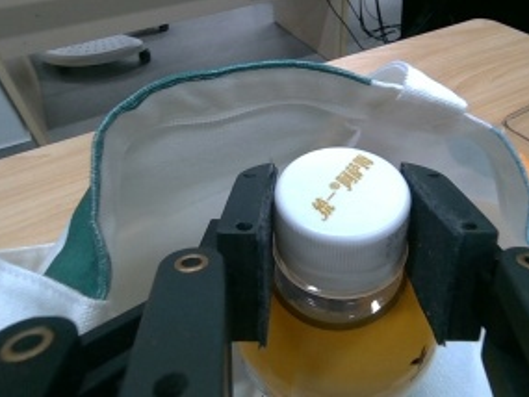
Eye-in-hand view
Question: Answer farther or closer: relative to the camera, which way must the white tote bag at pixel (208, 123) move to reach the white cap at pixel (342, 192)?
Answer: Closer

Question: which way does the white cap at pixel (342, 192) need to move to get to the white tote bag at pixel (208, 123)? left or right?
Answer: Left

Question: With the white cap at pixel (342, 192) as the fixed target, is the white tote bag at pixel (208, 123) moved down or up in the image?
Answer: Down

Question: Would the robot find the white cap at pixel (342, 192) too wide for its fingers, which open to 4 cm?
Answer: Nope

